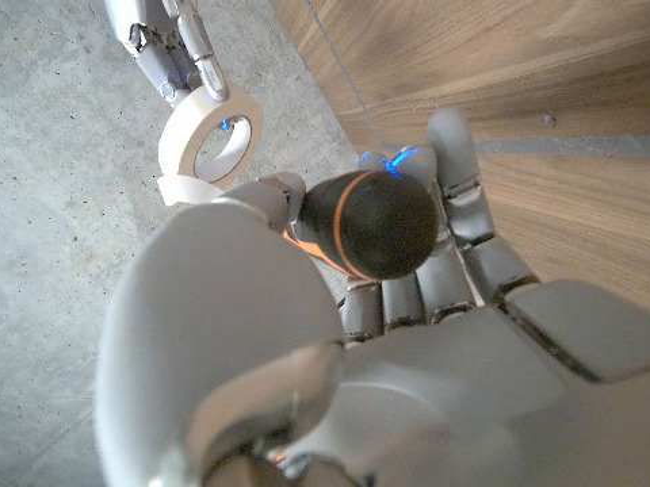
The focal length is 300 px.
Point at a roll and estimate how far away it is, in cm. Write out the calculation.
Location: (192, 184)
Edge pixels: (164, 199), (244, 92)
Apparent span = sqrt((244 - 164)^2 + (199 - 92)^2) = 134 px
Actual span: about 13.2 cm
Distance from the camera = focal length * actual span / apparent span = 300 * 13.2 / 134 = 29.6 cm
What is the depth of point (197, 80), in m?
0.299
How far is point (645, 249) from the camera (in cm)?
29.1
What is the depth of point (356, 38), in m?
0.498
